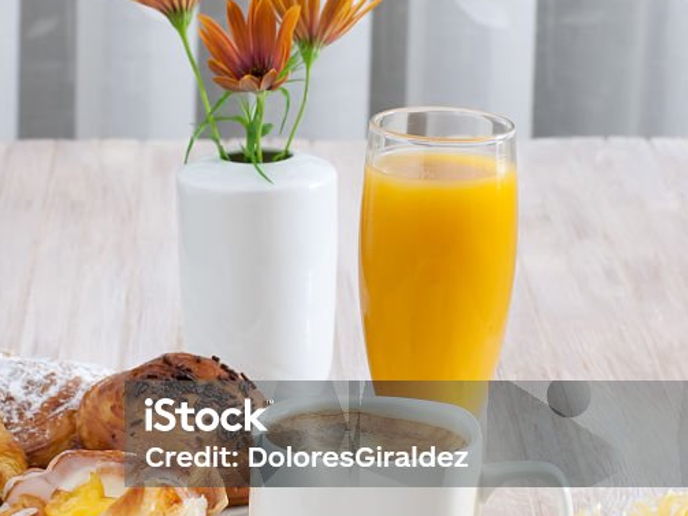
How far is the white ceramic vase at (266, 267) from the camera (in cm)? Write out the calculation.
Edge pixels: (269, 161), (268, 381)
Actual size ≈ 9.5 cm
Size in the image = √((269 − 268)² + (381 − 161)²) = 220 px
Focal length ≈ 3390 px
Depth = focal length × actual size / size in the image = 3390 × 9.5 / 220 = 146.4 cm
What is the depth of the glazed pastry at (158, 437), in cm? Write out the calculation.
Edge pixels: (78, 406), (263, 405)
Actual size ≈ 7.4 cm
Size in the image = √((263 − 78)² + (406 − 405)²) = 185 px
Depth = focal length × actual size / size in the image = 3390 × 7.4 / 185 = 135.6 cm
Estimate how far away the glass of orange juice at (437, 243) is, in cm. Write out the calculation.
Edge pixels: (437, 106), (437, 381)
Actual size ≈ 11.8 cm
Size in the image = 381 − 106 = 275 px
Depth = focal length × actual size / size in the image = 3390 × 11.8 / 275 = 145.5 cm
